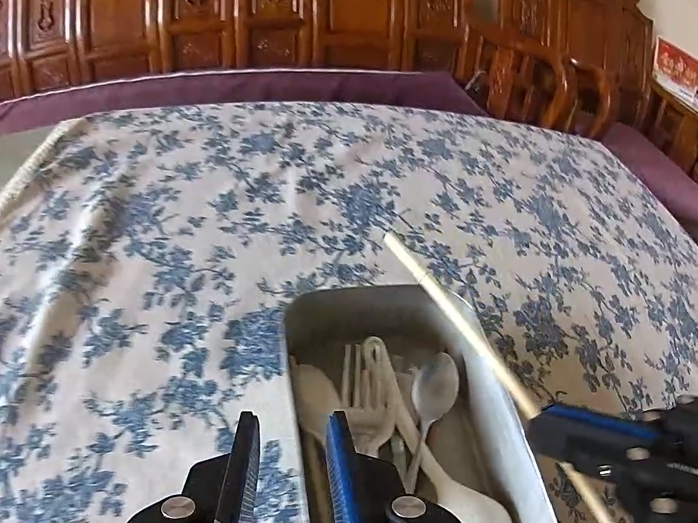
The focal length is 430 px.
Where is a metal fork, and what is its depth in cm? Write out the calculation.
Location: (366, 405)
Opposite edges: (342, 406), (387, 391)
Size in pixels = √((387 − 342)² + (406 − 391)²) = 47 px
Physical size ≈ 2.9 cm
Depth = focal length × physical size / size in pixels = 430 × 2.9 / 47 = 26.5 cm
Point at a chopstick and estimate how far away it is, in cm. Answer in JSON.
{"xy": [530, 409], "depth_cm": 15.6}
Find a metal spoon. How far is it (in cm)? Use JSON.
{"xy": [436, 380], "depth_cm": 26.2}
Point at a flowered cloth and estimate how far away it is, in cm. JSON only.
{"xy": [93, 345], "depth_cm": 29.5}
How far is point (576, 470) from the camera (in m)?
0.128
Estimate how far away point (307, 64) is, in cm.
109.8
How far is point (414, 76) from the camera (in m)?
1.066
